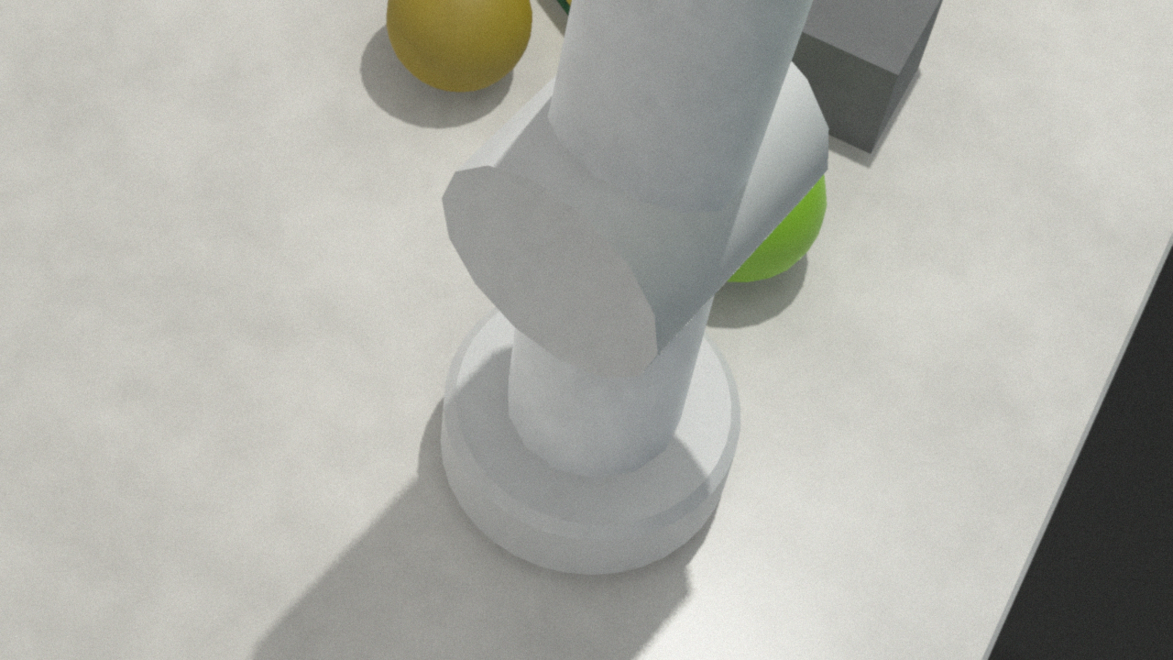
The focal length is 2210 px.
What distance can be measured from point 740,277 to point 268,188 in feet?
0.60

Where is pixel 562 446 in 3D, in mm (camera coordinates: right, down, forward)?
(-8, 39, 737)

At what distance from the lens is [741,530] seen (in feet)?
2.58

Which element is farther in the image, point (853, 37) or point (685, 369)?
point (853, 37)

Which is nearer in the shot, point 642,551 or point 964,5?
point 642,551

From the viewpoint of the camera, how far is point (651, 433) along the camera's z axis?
0.73 m

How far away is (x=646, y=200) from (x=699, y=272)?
2.9 cm

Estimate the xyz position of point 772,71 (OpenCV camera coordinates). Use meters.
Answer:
(0.048, -0.067, 0.569)

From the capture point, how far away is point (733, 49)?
0.55m

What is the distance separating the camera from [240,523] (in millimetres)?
768

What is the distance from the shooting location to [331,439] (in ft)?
2.59

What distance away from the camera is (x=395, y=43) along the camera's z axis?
2.776ft

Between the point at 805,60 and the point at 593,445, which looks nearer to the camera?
the point at 593,445

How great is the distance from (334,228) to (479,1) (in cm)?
10.2

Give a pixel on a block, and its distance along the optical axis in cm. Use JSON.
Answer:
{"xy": [862, 60], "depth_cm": 83.7}

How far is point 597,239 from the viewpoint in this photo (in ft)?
1.98

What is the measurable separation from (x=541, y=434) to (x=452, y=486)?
5.2 centimetres

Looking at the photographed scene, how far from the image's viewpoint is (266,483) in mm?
777
